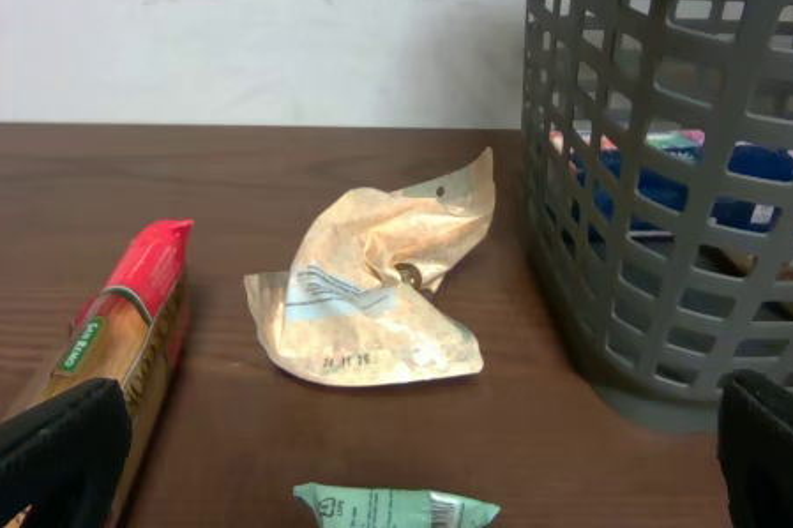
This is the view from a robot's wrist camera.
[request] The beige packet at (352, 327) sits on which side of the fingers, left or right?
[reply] Going by the photo, left.
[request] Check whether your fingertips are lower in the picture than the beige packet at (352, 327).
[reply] Yes.
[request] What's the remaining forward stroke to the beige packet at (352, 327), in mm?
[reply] 173 mm or so.
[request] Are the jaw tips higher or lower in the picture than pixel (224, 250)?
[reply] The jaw tips are lower in the picture.
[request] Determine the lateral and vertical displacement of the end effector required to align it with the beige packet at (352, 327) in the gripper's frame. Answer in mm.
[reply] The gripper should go 23 mm to the left and 115 mm down.
